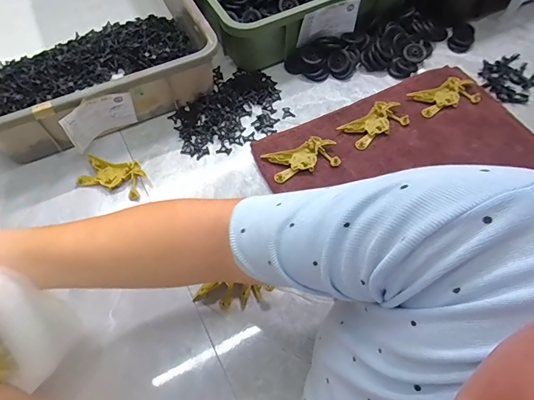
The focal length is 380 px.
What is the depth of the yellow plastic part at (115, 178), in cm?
54.5
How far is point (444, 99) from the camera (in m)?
0.59
